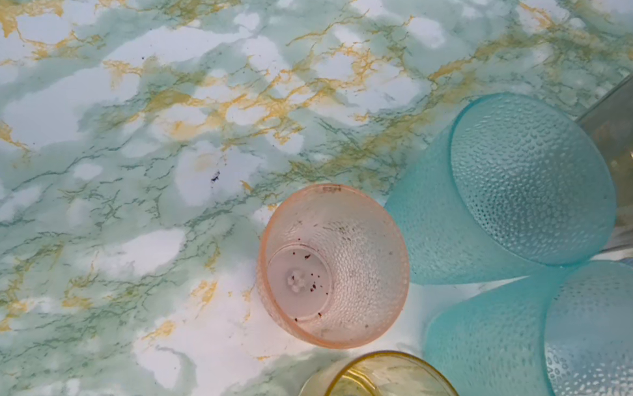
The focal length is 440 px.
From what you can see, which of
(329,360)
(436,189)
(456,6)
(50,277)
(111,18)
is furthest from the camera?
(456,6)

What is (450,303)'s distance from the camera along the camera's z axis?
1.040 ft

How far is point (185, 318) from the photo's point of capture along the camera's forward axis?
0.263 m

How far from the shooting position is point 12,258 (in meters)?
0.241

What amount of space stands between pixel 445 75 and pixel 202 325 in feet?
0.854

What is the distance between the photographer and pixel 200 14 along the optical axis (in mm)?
325

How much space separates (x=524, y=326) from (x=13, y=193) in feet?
0.938

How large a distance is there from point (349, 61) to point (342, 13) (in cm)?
4.3

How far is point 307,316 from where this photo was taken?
0.282 metres

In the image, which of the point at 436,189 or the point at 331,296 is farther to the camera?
the point at 331,296

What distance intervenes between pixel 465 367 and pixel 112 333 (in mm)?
195

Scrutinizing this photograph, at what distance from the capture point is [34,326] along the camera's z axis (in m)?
0.236

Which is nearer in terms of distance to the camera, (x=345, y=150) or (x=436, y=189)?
(x=436, y=189)

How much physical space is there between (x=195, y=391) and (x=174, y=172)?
0.128 m

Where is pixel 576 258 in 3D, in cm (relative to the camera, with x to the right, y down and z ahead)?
(10.5, 2.3, 20.7)

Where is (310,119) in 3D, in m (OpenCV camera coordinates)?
(-0.006, -0.055, 0.326)

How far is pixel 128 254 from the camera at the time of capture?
0.862ft

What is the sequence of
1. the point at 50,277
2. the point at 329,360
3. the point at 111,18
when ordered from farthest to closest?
the point at 111,18
the point at 329,360
the point at 50,277

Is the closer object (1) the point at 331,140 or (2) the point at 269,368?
(2) the point at 269,368

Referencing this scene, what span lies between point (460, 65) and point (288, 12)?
0.146m

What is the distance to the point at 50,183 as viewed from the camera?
0.849ft

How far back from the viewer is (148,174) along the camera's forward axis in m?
0.280

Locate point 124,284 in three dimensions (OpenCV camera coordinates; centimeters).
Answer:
(-11.9, 5.0, 25.7)
